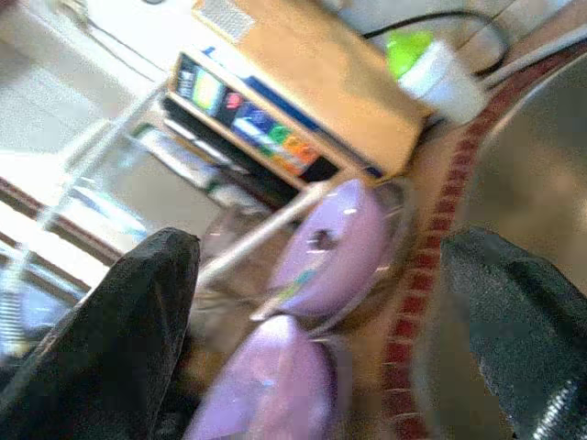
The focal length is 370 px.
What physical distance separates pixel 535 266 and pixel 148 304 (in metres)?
0.07

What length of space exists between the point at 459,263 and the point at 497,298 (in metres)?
0.02

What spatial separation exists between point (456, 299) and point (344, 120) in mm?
311

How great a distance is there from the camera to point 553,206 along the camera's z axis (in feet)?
1.12

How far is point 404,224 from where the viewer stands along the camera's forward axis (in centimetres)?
28.8

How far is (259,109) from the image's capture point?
15.81 inches

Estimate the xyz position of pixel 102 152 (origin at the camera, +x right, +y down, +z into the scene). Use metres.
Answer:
(-0.234, -0.076, 0.447)

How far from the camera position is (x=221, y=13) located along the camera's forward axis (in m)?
0.36

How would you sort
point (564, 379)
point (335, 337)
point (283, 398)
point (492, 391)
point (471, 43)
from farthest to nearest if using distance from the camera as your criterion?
1. point (471, 43)
2. point (335, 337)
3. point (283, 398)
4. point (492, 391)
5. point (564, 379)

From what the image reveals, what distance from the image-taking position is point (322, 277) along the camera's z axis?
29.7cm

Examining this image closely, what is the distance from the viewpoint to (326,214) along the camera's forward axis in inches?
16.00

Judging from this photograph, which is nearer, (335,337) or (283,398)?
(283,398)

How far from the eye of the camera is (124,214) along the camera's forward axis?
1.522 feet

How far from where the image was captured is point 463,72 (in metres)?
0.35

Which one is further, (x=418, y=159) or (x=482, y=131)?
(x=418, y=159)

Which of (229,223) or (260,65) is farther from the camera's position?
(229,223)

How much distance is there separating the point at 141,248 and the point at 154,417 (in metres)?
0.03

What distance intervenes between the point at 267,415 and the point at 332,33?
0.38 m

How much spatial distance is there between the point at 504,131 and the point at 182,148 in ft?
1.41

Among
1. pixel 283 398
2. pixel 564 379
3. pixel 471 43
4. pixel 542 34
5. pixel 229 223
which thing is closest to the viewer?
pixel 564 379

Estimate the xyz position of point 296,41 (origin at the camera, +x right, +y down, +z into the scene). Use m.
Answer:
(0.003, -0.181, 0.385)

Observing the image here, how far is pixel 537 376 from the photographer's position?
0.214ft

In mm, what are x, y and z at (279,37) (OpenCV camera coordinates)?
(-15, -183, 377)
